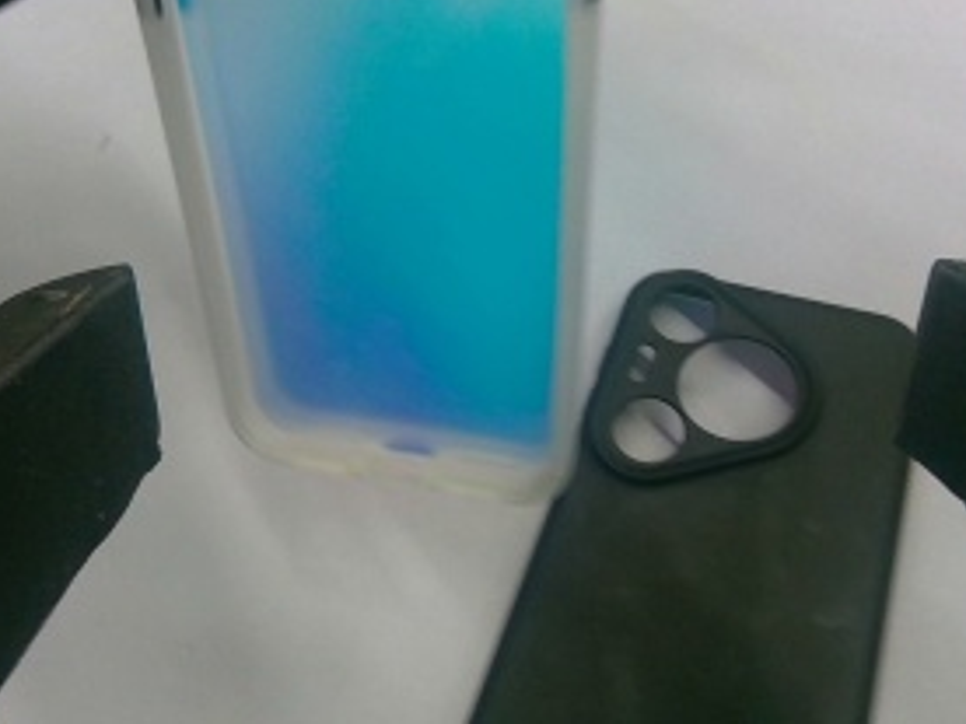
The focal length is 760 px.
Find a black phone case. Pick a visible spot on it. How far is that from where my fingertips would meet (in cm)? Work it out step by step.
Where the fingertips would meet: at (530, 362), depth ≈ 11.2 cm
Black phone case: at (698, 613), depth ≈ 16.6 cm
Forward = object depth - fingertip depth = 16.6 - 11.2 = 5.4 cm
Right of the fingertips ≈ 4.1 cm
Down from the fingertips ≈ 5.9 cm
Total distance = √(forward² + right² + down²) = √(5.4² + 4.1² + 5.9²) = 9.0 cm
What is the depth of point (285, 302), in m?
0.147
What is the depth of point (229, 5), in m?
0.118
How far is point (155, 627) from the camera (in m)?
0.203
